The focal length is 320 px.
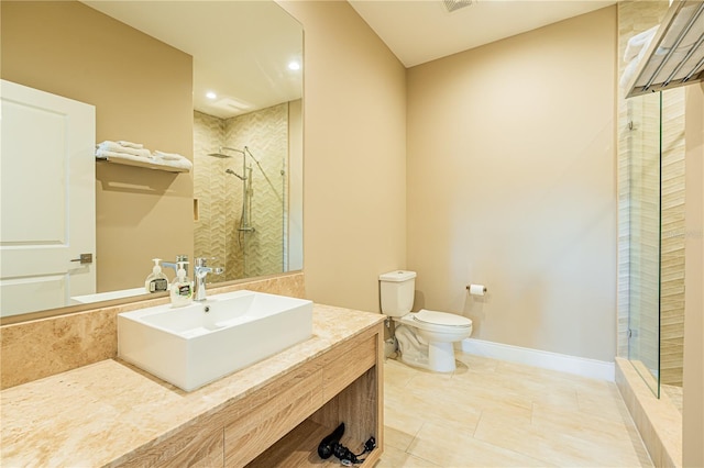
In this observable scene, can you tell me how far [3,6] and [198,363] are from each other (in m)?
1.07

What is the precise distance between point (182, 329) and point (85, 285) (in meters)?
0.32

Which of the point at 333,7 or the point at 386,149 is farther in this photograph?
the point at 386,149

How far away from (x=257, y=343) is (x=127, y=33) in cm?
114

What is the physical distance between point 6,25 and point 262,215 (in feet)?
3.37

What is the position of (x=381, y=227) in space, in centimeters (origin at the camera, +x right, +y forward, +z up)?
(24, 264, 5)

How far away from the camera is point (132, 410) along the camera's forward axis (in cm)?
70

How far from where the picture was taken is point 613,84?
89.1 inches

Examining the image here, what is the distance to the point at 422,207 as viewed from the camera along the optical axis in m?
3.02

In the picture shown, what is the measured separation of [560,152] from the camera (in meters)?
2.44

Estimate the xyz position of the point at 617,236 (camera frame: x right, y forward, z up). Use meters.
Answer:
(1.89, 2.25, -0.02)

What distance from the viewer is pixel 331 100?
202cm

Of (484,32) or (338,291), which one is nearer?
(338,291)

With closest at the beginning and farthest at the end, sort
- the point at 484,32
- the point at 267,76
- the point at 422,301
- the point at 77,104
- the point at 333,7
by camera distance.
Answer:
the point at 77,104 < the point at 267,76 < the point at 333,7 < the point at 484,32 < the point at 422,301

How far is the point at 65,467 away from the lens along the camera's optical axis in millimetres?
528

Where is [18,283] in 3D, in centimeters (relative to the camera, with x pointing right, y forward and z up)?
(-91, 86, -14)

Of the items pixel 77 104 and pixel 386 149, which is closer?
pixel 77 104

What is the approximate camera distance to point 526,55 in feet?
8.38

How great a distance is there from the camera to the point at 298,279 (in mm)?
1731

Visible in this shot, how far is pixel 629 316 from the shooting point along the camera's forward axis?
220 cm

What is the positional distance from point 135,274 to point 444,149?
2580 mm

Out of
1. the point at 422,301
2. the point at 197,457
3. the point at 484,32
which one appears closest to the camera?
the point at 197,457

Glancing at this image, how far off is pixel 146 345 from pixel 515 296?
8.55 feet
